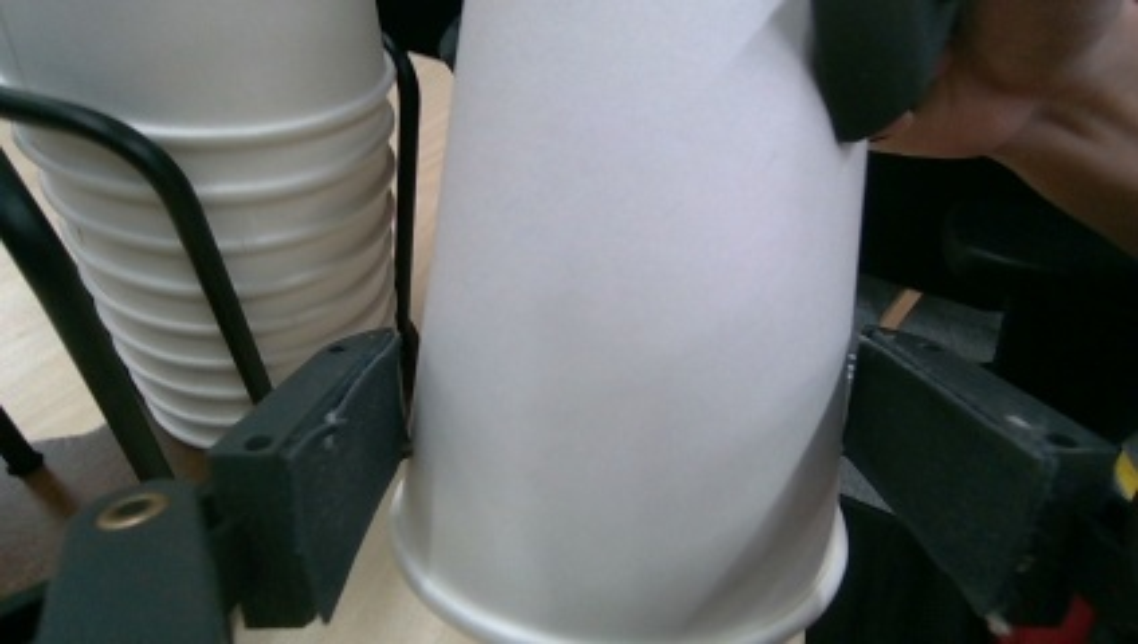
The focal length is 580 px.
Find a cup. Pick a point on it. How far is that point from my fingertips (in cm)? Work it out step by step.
Where the fingertips would meet: pixel (619, 360), depth ~ 11.4 cm
Cup: pixel (632, 334), depth ~ 7.0 cm
Ahead = object depth - fingertip depth = 7.0 - 11.4 = -4.4 cm
Right of the fingertips ~ -0.2 cm
Down from the fingertips ~ -0.6 cm
Distance = sqrt(ahead**2 + right**2 + down**2) = sqrt((-4.4)**2 + (-0.2)**2 + (-0.6)**2) = 4.4 cm
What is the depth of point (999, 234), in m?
0.306
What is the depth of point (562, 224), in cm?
6.9
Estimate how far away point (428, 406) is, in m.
0.087
